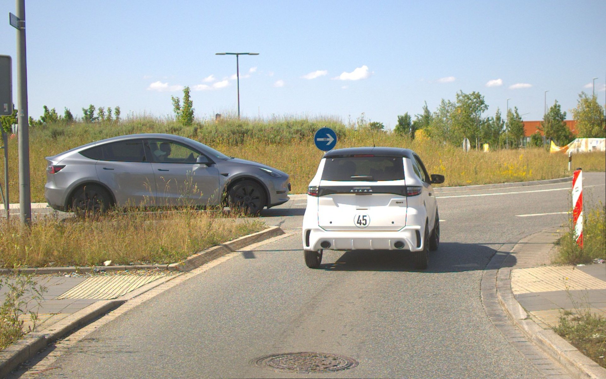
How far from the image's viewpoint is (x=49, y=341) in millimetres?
8136

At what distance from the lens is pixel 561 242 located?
614 inches

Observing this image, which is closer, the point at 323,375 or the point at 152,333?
the point at 323,375

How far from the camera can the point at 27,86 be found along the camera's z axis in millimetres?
14361

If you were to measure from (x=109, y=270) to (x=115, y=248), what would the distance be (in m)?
0.57

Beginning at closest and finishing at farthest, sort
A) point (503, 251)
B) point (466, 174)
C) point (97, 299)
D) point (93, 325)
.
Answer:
point (93, 325) < point (97, 299) < point (503, 251) < point (466, 174)

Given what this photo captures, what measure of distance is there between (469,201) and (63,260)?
1204 centimetres

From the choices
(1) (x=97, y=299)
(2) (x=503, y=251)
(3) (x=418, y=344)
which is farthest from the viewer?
(2) (x=503, y=251)

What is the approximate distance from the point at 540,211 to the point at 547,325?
38.3 feet

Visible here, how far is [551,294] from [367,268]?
9.52 ft

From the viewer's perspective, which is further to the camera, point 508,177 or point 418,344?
point 508,177

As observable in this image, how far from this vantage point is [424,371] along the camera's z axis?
7537 millimetres

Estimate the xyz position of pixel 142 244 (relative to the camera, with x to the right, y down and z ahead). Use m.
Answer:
(-1.99, 0.74, 13.54)

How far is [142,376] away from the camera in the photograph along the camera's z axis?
7345mm

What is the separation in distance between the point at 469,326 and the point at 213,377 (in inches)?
113

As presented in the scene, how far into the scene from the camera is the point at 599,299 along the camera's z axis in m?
10.4

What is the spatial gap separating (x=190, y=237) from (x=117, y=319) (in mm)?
4518

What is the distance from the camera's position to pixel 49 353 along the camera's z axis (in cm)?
802

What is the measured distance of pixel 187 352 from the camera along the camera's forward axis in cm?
813

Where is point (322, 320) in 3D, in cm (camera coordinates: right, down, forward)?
(19, 120, 971)

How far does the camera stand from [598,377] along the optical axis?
22.2 ft

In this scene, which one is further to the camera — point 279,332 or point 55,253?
point 55,253

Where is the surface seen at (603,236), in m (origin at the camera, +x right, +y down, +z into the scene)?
(3.91, 0.65, 13.93)
